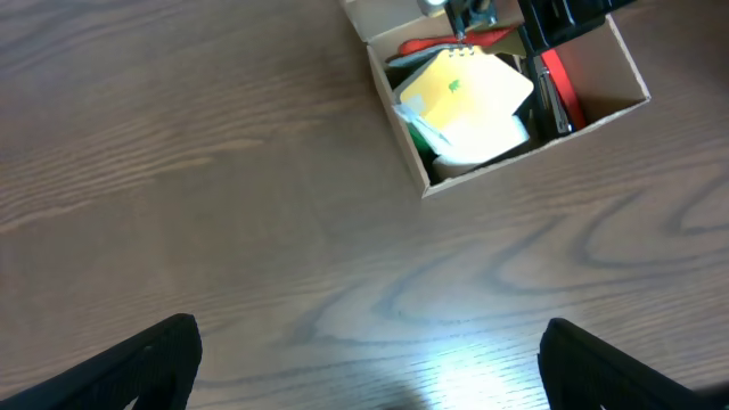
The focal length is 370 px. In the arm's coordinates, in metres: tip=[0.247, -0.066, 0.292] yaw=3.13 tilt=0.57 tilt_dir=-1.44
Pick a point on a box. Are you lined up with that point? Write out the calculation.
Box: pixel (391, 22)
Going straight down, the gripper lands at: (390, 267)
Error right in the picture ≈ 0.003 m
Error up in the picture ≈ 0.214 m
Picture right, in the arm's axes = (cos(yaw), sin(yaw)) = (cos(3.13), sin(3.13)) = (-1.000, 0.012)
Picture up, in the arm's axes = (-sin(yaw), cos(yaw)) = (-0.012, -1.000)
Move = error right * picture right + error up * picture up = 0.003 * (-1.000, 0.012) + 0.214 * (-0.012, -1.000) = (-0.006, -0.214) m
New position = tip + move = (0.247, -0.066) + (-0.006, -0.214) = (0.241, -0.280) m
Distance to move = sqrt((-0.006)^2 + (-0.214)^2) = 0.214 m
Lined up (within 0.02 m)? 0.214 >= 0.02, so no
